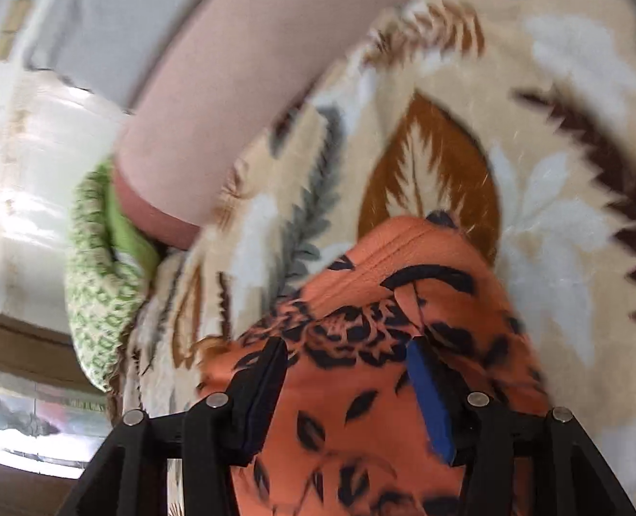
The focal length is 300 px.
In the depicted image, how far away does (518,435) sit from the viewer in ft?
0.19

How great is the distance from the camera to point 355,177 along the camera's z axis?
0.24m

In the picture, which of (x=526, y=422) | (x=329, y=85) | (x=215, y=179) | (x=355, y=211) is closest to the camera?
(x=526, y=422)

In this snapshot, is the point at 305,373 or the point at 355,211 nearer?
the point at 305,373

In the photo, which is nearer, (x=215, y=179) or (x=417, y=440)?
(x=417, y=440)

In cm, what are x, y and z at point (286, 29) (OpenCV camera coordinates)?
(-5.2, -31.6, 31.8)

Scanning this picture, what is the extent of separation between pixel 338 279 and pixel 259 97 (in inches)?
13.31

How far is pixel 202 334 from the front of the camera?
1.193 feet

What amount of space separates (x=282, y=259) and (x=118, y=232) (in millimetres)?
434

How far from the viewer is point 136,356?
0.51 meters

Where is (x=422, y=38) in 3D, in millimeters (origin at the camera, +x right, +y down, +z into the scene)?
(98, -220, 221)

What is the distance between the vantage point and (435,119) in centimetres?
19.6

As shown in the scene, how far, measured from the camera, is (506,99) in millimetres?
154

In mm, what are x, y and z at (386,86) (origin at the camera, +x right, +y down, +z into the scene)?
(60, -161, 237)

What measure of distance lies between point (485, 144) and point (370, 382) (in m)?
0.16

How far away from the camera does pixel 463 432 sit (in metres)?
0.06

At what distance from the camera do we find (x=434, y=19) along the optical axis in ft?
0.71

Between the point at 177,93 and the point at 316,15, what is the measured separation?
0.23m

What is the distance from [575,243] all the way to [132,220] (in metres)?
0.65

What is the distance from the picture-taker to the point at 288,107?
0.37 metres

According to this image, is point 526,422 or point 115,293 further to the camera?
point 115,293

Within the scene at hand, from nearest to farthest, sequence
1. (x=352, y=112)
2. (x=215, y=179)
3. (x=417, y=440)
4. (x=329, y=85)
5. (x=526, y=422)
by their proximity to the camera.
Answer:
1. (x=526, y=422)
2. (x=417, y=440)
3. (x=352, y=112)
4. (x=329, y=85)
5. (x=215, y=179)

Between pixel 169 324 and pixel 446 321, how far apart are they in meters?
0.47
